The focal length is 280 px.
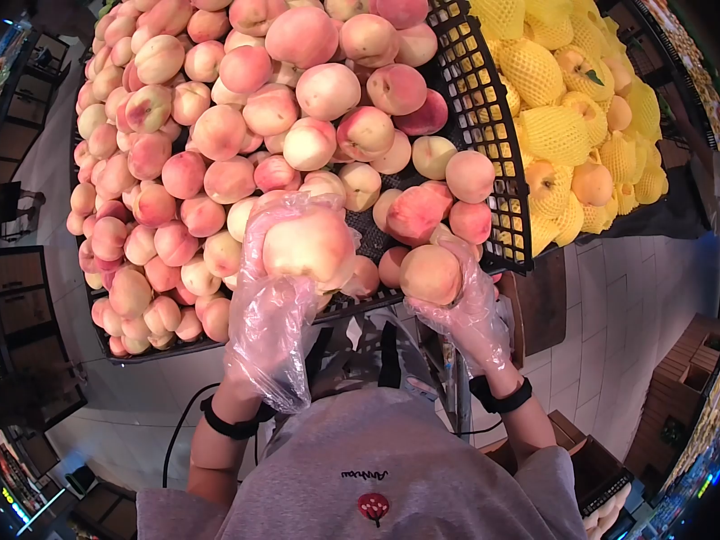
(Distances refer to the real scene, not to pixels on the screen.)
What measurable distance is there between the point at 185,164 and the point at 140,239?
157mm

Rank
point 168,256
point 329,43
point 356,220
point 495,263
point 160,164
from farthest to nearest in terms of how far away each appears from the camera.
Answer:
1. point 356,220
2. point 495,263
3. point 168,256
4. point 160,164
5. point 329,43

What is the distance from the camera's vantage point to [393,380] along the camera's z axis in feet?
1.309

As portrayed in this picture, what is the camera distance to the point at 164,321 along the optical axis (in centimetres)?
36.7

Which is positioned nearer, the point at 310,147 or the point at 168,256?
the point at 310,147

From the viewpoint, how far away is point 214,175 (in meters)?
0.305

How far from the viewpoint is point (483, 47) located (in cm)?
22.8

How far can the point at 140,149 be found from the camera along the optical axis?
260 mm

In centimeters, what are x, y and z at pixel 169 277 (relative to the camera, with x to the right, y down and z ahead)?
(-30.2, 1.1, 36.6)

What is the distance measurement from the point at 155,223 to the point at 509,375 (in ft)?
1.673

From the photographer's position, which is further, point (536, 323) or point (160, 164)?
point (536, 323)

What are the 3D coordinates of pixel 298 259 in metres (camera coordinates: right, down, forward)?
(-0.040, -0.007, 0.181)

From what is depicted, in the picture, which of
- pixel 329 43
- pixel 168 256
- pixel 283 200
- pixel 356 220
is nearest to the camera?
pixel 283 200

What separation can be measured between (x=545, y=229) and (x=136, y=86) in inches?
25.78

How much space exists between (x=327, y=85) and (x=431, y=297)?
0.253 meters

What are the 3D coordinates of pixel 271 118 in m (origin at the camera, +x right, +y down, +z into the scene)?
(-0.102, -0.179, 0.278)

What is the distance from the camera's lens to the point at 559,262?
1.158 meters

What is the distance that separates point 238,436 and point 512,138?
1.534 feet

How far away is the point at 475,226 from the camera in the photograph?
35.2 centimetres

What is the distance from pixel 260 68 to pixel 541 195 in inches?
14.79

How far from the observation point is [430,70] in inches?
13.02

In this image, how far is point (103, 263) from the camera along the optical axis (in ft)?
1.044

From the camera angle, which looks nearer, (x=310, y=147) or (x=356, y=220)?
(x=310, y=147)
